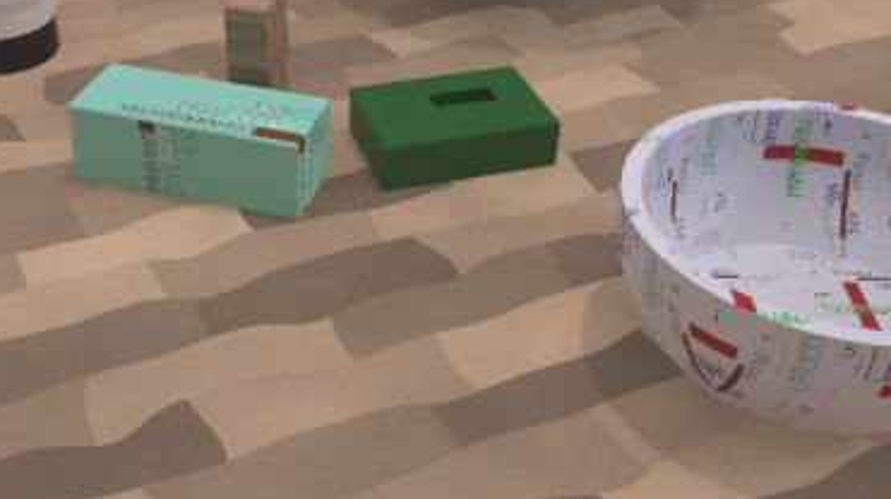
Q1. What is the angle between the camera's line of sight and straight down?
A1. 53 degrees

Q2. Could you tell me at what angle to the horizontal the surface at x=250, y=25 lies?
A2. 89 degrees

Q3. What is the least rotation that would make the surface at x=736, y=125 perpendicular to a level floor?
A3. 3 degrees

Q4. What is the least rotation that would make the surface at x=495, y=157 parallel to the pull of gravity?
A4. 0 degrees

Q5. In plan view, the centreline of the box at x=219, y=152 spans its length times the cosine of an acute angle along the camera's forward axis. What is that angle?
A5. 78 degrees

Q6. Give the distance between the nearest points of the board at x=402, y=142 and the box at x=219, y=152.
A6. 14 millimeters

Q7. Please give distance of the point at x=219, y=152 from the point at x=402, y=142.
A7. 59 millimeters

